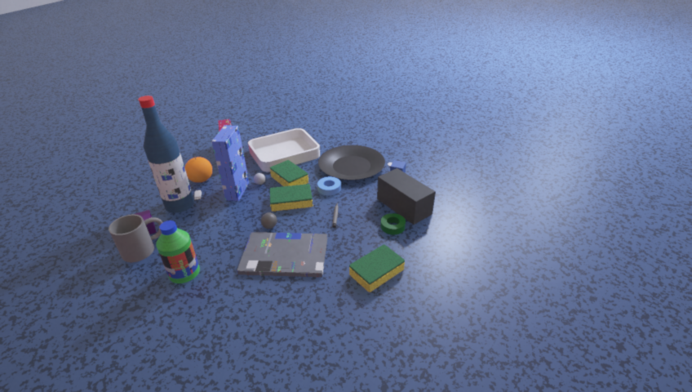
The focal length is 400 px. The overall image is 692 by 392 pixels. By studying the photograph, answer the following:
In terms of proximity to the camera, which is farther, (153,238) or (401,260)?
(153,238)

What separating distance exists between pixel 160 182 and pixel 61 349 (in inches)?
16.39

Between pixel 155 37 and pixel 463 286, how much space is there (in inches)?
97.99

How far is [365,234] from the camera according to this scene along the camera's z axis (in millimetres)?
976

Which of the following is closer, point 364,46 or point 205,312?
point 205,312

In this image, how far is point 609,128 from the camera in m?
1.410

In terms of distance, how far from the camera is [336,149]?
128.6 centimetres

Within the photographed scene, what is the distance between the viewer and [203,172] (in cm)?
113.6

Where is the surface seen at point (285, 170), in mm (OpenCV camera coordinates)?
(-175, -74, 1156)

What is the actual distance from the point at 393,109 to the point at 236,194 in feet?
2.489

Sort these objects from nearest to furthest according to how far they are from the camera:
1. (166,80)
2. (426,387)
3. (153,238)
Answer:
1. (426,387)
2. (153,238)
3. (166,80)

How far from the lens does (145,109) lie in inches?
35.89

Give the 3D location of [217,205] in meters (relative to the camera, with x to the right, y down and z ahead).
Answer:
(-0.346, 0.025, 1.081)

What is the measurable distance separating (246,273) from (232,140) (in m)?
0.354

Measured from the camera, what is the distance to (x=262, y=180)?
3.745 feet

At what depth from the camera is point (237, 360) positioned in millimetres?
711

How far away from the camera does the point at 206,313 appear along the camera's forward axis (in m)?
0.795
